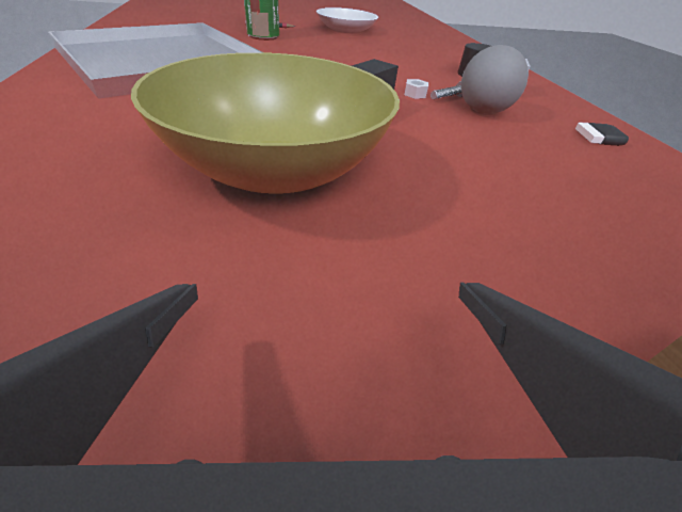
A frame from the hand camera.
Sideways and up-down adjustment to point the claw at the nut located at (x=416, y=90) in inches?
Answer:
right: 3.9 inches, then up: 4.9 inches
Sideways and up-down adjustment to point the claw at the plug located at (x=602, y=133) in inches?
Answer:
right: 10.9 inches, then up: 2.8 inches
Sideways and up-down adjustment to point the claw at the bowl located at (x=266, y=114) in inches?
Answer:
left: 2.2 inches, then up: 3.4 inches
Sideways and up-down adjustment to point the claw at the bolt located at (x=448, y=92) in inches?
Answer:
right: 5.4 inches, then up: 4.8 inches
Sideways and up-down adjustment to point the claw at the ball located at (x=494, y=79) in inches?
Answer:
right: 6.5 inches, then up: 4.9 inches
Sideways and up-down adjustment to point the claw at the surface at (x=189, y=98) in inches?
Answer:
left: 4.3 inches, then up: 3.7 inches
What would it take, sideways and vertically, for the arm to point at the surface at (x=261, y=112) in inches?
Answer:
left: 2.4 inches, then up: 3.4 inches
The surface at (x=22, y=114), left of the hand or right of it?
Answer:
left
